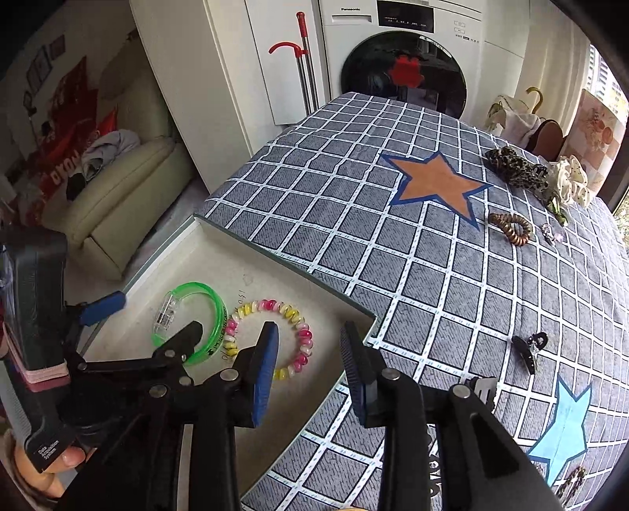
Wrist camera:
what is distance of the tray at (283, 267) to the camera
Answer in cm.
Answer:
18.8 cm
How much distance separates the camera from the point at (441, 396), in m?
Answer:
0.069 m
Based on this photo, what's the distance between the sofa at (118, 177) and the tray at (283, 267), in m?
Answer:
0.850 m
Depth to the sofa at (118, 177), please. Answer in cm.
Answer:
61.9 cm
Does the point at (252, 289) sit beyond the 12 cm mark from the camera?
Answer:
Yes
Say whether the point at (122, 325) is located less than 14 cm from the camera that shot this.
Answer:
No
